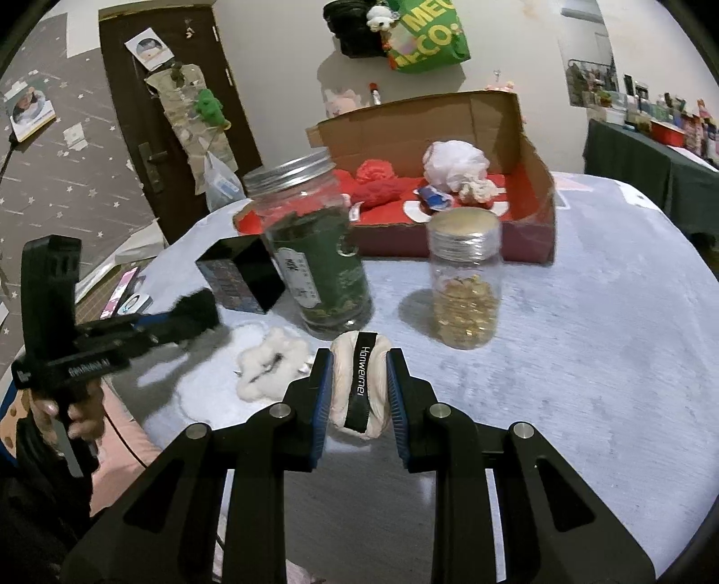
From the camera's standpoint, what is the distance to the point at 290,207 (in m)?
0.148

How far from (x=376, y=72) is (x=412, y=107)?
964mm

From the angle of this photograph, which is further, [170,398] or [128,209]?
[128,209]

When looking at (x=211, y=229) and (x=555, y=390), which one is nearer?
(x=555, y=390)

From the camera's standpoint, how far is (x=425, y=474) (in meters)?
0.109

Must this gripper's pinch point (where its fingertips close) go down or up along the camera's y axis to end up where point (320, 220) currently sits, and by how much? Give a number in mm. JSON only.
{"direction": "up", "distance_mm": 75}

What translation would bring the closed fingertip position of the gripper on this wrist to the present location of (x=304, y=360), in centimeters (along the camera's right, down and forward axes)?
(-3.6, 1.2, 4.7)

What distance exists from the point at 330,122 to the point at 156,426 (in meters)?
0.520

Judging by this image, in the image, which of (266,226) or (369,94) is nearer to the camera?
(266,226)

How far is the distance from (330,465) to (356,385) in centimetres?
5.7

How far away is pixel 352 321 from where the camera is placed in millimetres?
196

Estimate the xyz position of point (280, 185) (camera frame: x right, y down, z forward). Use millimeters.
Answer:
(-42, -55, 140)

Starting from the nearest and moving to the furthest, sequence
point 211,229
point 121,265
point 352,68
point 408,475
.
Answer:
point 408,475, point 211,229, point 121,265, point 352,68

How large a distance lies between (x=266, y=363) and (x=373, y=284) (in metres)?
0.112

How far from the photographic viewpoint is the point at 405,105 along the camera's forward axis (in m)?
0.377

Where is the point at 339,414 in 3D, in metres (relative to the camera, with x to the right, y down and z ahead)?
(-0.008, 0.054, 0.108)

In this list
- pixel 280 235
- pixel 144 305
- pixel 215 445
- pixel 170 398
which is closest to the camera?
pixel 215 445

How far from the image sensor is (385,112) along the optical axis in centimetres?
39.8

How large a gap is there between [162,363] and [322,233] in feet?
0.741

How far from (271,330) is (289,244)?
78 mm

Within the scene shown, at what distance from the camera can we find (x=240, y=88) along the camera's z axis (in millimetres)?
1280

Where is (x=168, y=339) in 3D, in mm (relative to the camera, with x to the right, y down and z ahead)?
(-141, 39, 169)

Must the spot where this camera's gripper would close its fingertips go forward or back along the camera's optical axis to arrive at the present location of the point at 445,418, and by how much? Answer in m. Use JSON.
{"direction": "back", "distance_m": 0.061}

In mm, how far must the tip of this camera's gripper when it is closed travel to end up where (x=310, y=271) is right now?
67

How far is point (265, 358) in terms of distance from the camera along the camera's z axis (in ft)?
0.629

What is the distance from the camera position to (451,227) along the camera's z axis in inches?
5.27

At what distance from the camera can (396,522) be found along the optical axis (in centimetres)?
9.2
